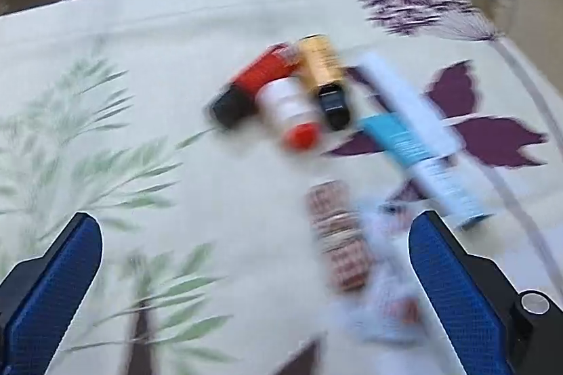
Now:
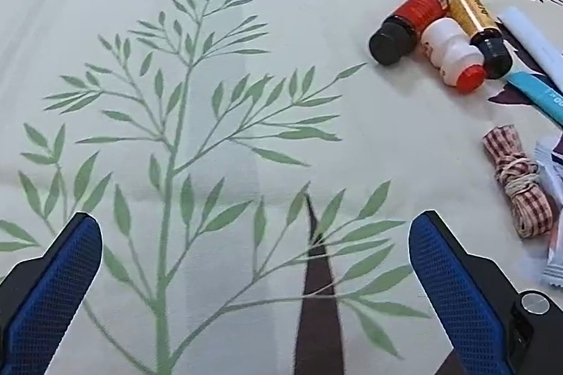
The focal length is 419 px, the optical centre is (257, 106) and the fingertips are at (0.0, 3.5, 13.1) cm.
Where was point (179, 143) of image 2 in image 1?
[47, 214]
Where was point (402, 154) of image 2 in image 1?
[225, 216]
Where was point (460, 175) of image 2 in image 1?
[279, 234]
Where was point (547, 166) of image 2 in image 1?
[373, 218]
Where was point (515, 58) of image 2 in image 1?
[365, 105]
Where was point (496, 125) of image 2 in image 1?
[321, 182]
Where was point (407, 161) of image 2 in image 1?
[229, 222]
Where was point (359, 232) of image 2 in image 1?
[177, 288]
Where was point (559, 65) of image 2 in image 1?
[413, 107]
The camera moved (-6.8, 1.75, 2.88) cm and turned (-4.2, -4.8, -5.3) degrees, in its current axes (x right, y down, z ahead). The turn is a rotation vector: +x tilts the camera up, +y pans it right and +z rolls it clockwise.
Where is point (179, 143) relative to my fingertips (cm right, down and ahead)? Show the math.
Same point in image 1: (47, 214)
Lens distortion: too large to triangulate
Depth ≈ 19.1 cm
Right of the camera = (x - centre x) × depth / focal length = (179 - 257) × 19.1 / 419 = -3.6 cm
Down from the camera = (y - centre y) × depth / focal length = (143 - 106) × 19.1 / 419 = 1.7 cm
From the fingertips = (right, down, depth) - fingertips = (-3.6, 1.7, 19.1) - (0.0, 3.5, 13.1) = (-3.6, -1.8, 6.0) cm
Is that point where the fingertips would close? no
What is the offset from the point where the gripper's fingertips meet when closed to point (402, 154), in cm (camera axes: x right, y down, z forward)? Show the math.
Same point in image 1: (225, 216)
Lens distortion: small
Without the rotation = (225, 216) rotated by (4.2, 4.8, 5.3) degrees = (252, 182)
Disparity in x = 252 - 402 = -150 px
Pixels from centre = 252 - 257 = -5 px
Depth = (focal length × move right - pixels from centre × move ahead) / disparity = (419 × (-6.8) - (-5) × 2.88) / (-150) = (-2849.2 - (-14.4)) / (-150) = -2834.8 / (-150) = 18.9 cm
Right of the camera ≈ 6.8 cm
Down from the camera ≈ 2.3 cm
From the fingertips = (right, down, depth) - fingertips = (6.8, 2.3, 18.9) - (0.0, 3.5, 13.1) = (6.8, -1.2, 5.8) cm
Is that point where the fingertips would close? no
